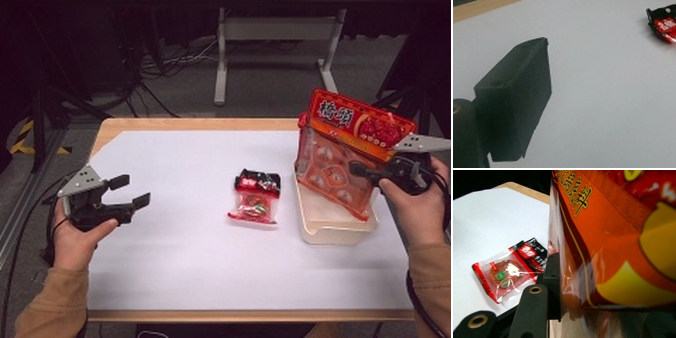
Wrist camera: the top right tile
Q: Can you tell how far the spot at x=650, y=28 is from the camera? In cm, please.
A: 36.2 cm
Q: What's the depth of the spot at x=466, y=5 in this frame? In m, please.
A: 0.449 m
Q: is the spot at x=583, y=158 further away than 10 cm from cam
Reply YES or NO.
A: YES
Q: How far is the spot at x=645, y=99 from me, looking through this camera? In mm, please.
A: 276 mm
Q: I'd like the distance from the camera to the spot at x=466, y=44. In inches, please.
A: 14.1 in
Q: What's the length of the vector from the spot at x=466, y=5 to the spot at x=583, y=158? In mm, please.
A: 341 mm
